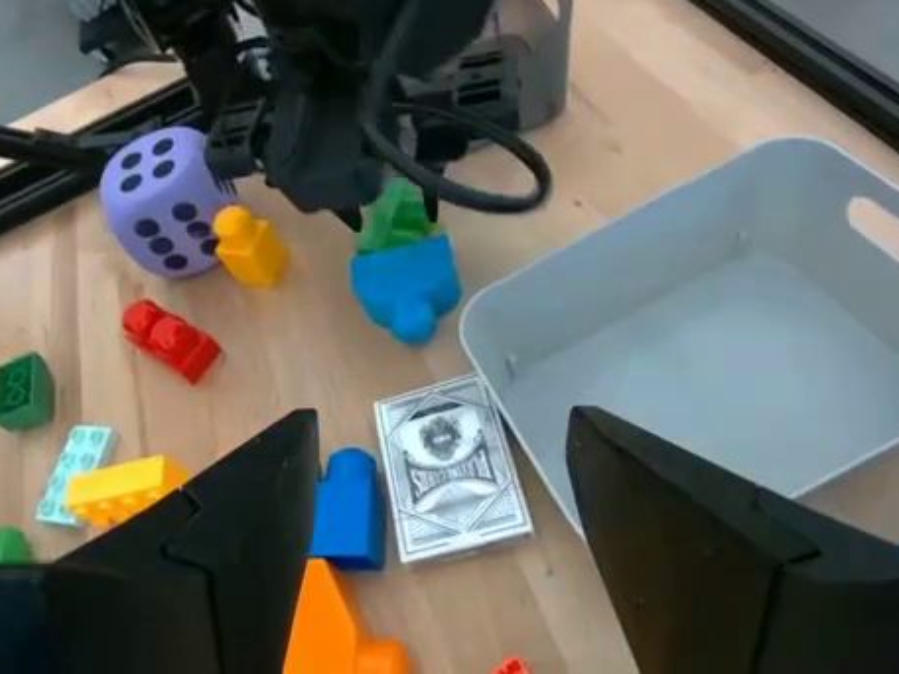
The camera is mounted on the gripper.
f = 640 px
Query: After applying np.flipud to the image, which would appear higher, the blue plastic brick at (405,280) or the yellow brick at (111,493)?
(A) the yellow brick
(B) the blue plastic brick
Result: (A)
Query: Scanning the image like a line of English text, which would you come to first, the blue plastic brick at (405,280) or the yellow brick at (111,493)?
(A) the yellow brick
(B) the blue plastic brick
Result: (A)
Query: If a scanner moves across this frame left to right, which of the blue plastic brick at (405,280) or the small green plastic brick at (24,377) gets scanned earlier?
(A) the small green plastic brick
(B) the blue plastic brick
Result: (A)
